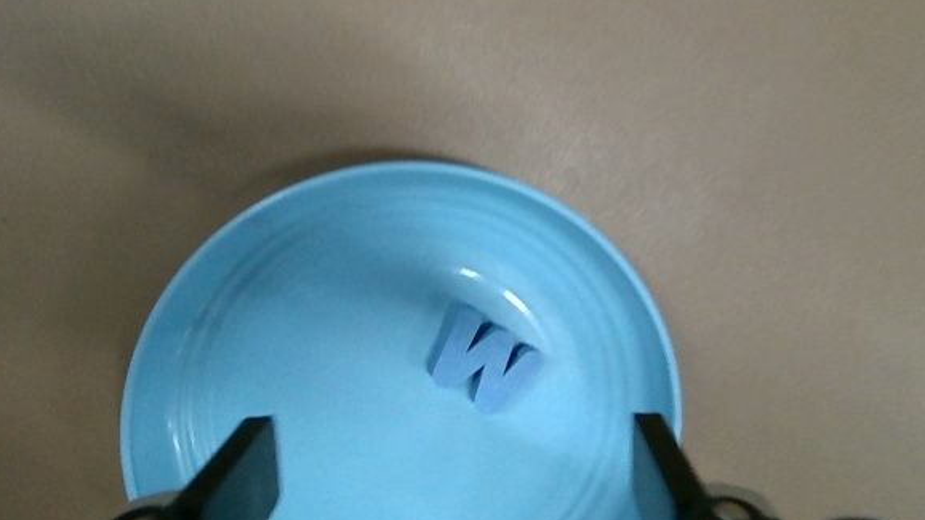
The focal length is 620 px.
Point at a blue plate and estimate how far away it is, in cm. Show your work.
Pixel: (309, 316)
Endpoints: (130, 371), (676, 371)
Apparent size = 676 - 130 = 546 px
Real size ≈ 19.0 cm
Distance = focal length * real size / apparent size = 620 * 19.0 / 546 = 21.6 cm
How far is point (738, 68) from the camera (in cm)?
24.5
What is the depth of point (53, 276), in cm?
22.2
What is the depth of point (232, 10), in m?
0.220
